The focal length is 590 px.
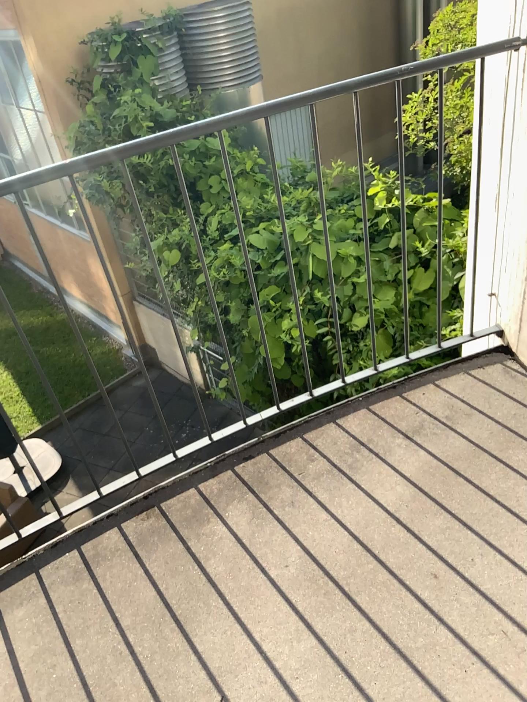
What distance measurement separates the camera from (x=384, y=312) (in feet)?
13.9

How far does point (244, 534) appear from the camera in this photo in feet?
5.51

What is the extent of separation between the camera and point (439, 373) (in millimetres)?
2092

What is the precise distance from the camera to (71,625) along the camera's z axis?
60.2 inches

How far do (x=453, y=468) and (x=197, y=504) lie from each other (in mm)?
773

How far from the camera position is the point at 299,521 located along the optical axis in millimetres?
1688

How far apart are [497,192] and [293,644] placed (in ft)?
4.96

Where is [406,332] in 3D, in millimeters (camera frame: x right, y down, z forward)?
(997, -121, 4152)

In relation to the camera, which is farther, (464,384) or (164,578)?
(464,384)

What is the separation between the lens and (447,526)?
5.24 feet

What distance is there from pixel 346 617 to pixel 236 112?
1.27 m

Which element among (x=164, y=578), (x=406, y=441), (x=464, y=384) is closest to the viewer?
(x=164, y=578)

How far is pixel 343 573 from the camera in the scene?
154cm

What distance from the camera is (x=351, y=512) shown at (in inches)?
66.3

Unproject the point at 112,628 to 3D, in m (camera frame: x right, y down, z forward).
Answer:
(-0.39, 0.71, 1.51)

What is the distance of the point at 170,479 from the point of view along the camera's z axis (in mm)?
1905

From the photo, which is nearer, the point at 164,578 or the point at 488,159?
the point at 164,578

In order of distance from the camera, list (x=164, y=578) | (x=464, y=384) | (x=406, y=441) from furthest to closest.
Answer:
(x=464, y=384)
(x=406, y=441)
(x=164, y=578)

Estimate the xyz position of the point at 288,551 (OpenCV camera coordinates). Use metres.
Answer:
(0.06, 0.55, 1.61)

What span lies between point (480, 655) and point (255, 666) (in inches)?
20.0

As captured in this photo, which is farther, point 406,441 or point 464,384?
point 464,384

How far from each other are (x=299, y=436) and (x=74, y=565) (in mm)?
785

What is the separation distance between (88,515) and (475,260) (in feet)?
5.44
